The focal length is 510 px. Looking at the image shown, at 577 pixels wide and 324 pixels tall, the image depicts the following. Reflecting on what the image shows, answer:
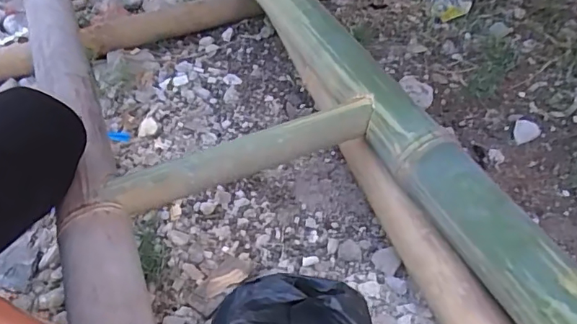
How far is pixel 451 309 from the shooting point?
52.9 cm

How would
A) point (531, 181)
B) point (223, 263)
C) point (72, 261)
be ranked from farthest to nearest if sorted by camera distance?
1. point (531, 181)
2. point (223, 263)
3. point (72, 261)

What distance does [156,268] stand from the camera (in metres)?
0.629

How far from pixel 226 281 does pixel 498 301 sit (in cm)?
29.3

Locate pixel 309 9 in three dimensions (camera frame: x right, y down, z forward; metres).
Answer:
(0.028, -0.224, 0.756)

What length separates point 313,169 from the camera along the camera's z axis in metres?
0.772

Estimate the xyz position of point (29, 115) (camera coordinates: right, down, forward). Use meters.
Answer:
(-0.257, -0.046, 0.486)

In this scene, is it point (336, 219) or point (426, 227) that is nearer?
point (426, 227)

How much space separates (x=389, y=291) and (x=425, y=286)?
0.058 meters

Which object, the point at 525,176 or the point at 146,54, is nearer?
the point at 525,176

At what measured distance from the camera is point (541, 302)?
45.7 cm

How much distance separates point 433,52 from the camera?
38.39 inches

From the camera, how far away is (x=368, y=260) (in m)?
0.639

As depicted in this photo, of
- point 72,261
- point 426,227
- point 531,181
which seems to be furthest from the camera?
point 531,181

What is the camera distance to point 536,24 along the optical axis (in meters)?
1.046

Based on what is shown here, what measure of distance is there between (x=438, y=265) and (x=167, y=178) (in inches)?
11.89

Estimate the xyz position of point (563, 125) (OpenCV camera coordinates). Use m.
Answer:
(0.418, -0.056, 0.832)

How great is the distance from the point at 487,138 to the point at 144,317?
0.595m

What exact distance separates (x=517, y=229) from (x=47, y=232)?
581 mm

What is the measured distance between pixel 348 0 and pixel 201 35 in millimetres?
322

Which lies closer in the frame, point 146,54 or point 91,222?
point 91,222

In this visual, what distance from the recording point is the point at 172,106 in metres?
0.865

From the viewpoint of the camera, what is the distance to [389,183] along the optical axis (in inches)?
24.33
